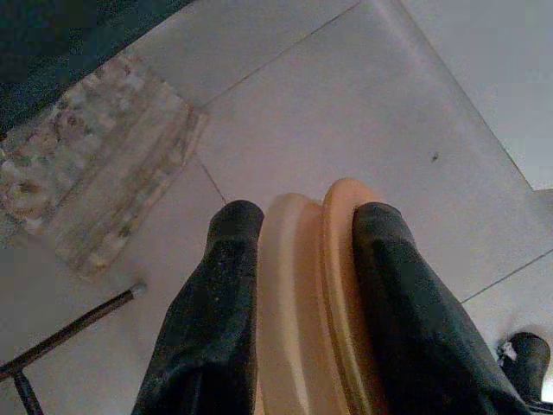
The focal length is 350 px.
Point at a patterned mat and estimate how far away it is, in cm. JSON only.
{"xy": [96, 165], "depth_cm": 72.1}
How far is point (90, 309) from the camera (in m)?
0.715
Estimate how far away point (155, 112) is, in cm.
70.9
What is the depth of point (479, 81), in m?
0.601
